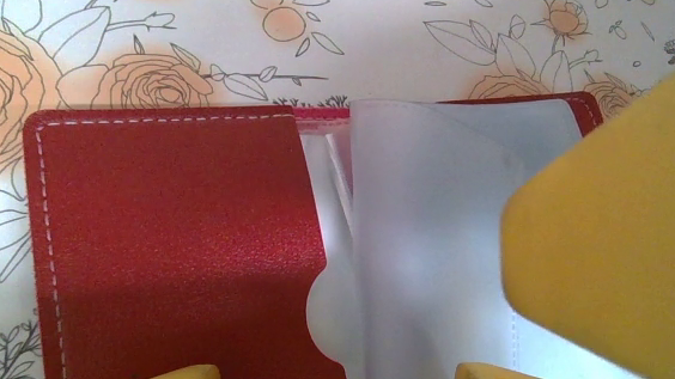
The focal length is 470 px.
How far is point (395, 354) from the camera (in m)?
0.104
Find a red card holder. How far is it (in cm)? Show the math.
Location: (180, 256)
Edges: (41, 323), (306, 294)
Apparent span = √((306 - 41)² + (323 - 294)²) = 267 px
Actual span ≈ 5.3 cm
Depth = focal length × actual span / apparent span = 470 × 5.3 / 267 = 9.3 cm
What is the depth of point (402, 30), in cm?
14.3
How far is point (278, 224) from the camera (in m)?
0.107
